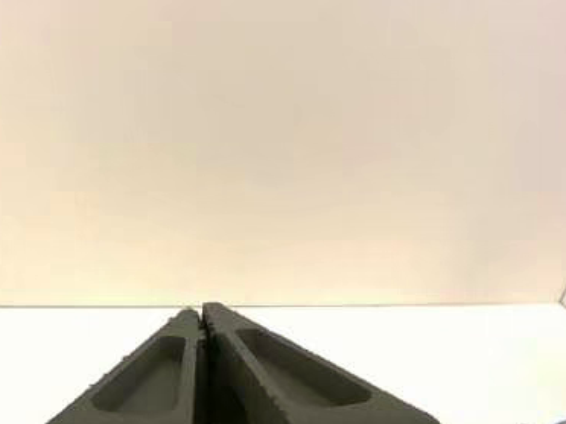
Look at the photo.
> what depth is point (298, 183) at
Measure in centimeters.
It's 77.8 cm away.
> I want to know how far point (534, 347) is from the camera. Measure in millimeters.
Its depth is about 932 mm.
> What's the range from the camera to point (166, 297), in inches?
Point (166, 297) sits about 31.6 in away.
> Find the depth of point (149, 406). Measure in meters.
The camera is 0.089 m from point (149, 406).
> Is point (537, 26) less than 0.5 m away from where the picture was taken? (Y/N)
N
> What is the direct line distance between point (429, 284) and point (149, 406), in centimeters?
I get 87.4 cm.
